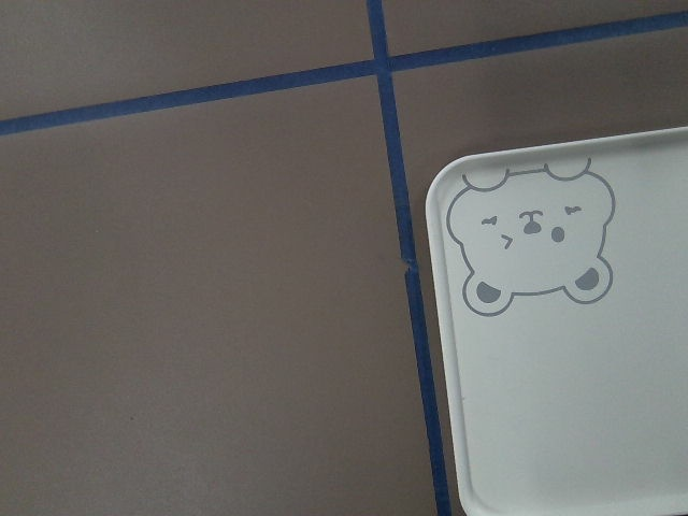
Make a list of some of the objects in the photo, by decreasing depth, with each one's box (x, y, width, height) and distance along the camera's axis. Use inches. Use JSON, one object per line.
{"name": "white plastic tray", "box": [427, 128, 261, 388], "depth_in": 13.5}
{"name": "blue tape", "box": [368, 0, 84, 516], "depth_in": 13.3}
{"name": "blue tape", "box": [0, 60, 375, 75], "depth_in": 13.1}
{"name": "blue tape", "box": [389, 11, 299, 61], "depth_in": 12.8}

